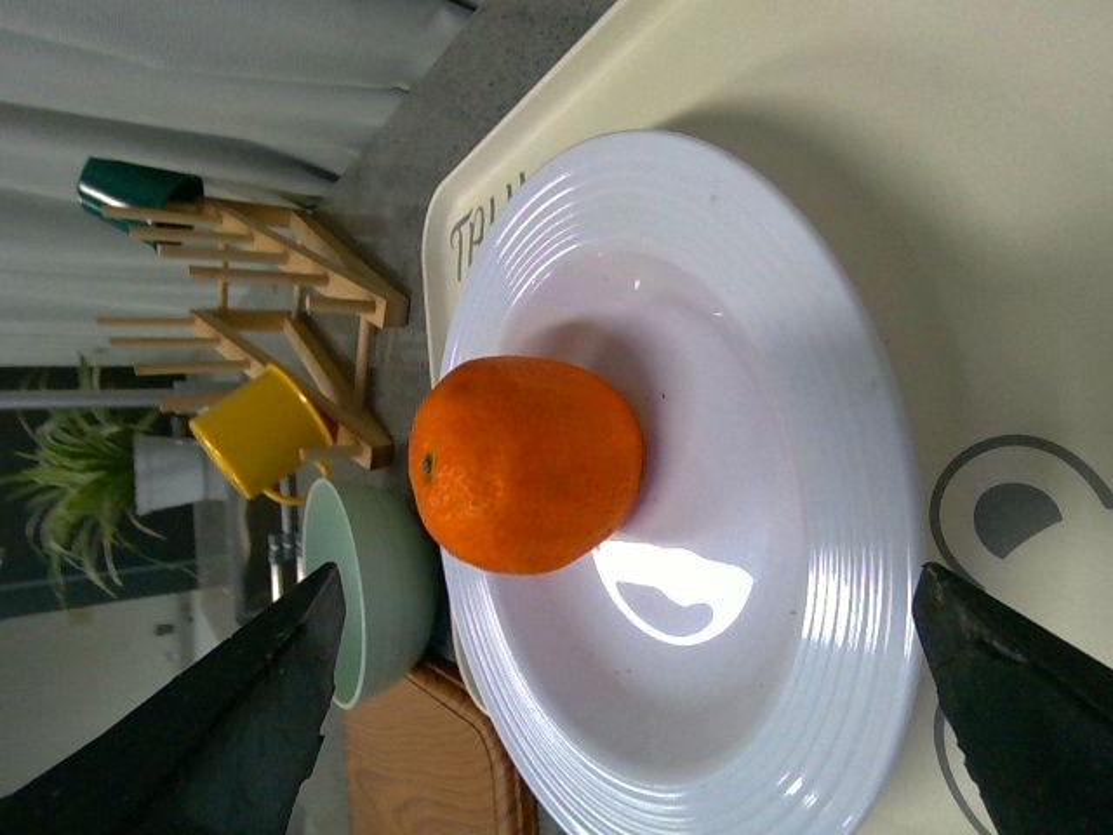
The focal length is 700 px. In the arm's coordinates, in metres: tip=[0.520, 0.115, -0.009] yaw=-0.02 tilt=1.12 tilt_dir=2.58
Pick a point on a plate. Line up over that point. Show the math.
Plate: pixel (708, 677)
Spot straight below the gripper: (895, 539)
Gap right in the picture ≈ -0.072 m
Gap up in the picture ≈ -0.057 m
Picture right, in the arm's axes = (cos(yaw), sin(yaw)) = (cos(-0.02), sin(-0.02)) = (1.000, -0.020)
Picture up, in the arm's axes = (-sin(yaw), cos(yaw)) = (0.020, 1.000)
Move = gap right · picture right + gap up · picture up = -0.072 · (1.000, -0.020) + (-0.057) · (0.020, 1.000) = (-0.073, -0.056) m
New position = tip + move = (0.520, 0.115) + (-0.073, -0.056) = (0.447, 0.059) m
Distance to move = √((-0.073)² + (-0.056)²) = 0.092 m
Lined up before moving (within 0.02 m)? 0.092 ≥ 0.02, so no
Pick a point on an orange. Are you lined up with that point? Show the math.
Orange: pixel (524, 442)
Spot straight below the gripper: (895, 539)
Gap right in the picture ≈ -0.095 m
Gap up in the picture ≈ 0.013 m
Picture right, in the arm's axes = (cos(yaw), sin(yaw)) = (cos(-0.02), sin(-0.02)) = (1.000, -0.020)
Picture up, in the arm's axes = (-sin(yaw), cos(yaw)) = (0.020, 1.000)
Move = gap right · picture right + gap up · picture up = -0.095 · (1.000, -0.020) + 0.013 · (0.020, 1.000) = (-0.095, 0.015) m
New position = tip + move = (0.520, 0.115) + (-0.095, 0.015) = (0.425, 0.130) m
Distance to move = √((-0.095)² + 0.015²) = 0.096 m
Lined up (within 0.02 m)? 0.096 ≥ 0.02, so no
